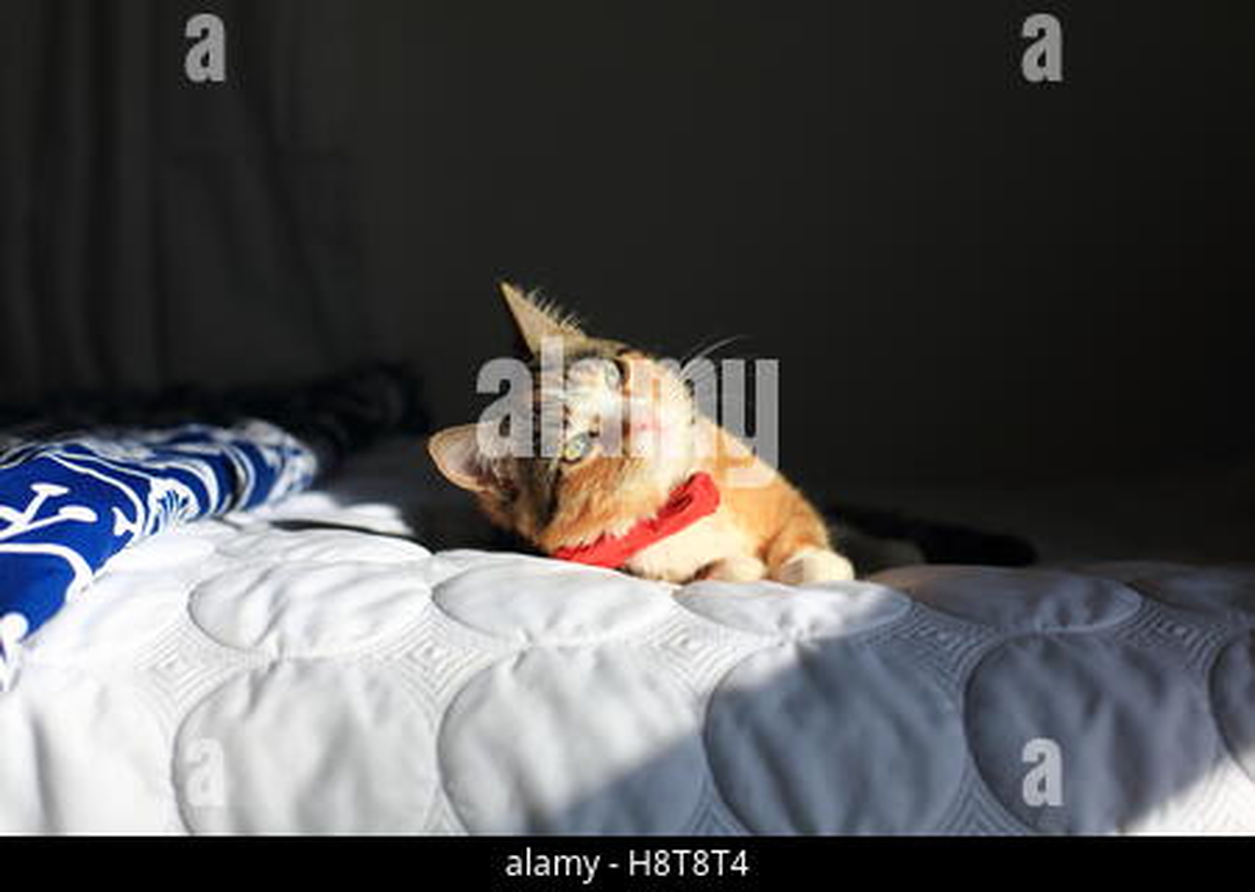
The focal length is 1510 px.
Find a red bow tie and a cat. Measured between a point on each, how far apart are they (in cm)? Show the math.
Red bow tie: pixel (651, 528), depth: about 75.9 cm
Cat: pixel (628, 469), depth: about 75.2 cm
Offset in the image plane: about 3.2 cm
Depth offset = 75.9 - 75.2 = 0.7 cm
Distance = sqrt(offset in the image plane^2 + depth offset^2) = sqrt(3.2^2 + 0.7^2) = 3.3 cm
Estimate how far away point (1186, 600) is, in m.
0.656
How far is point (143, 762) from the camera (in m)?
0.604
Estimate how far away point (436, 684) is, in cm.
61.9
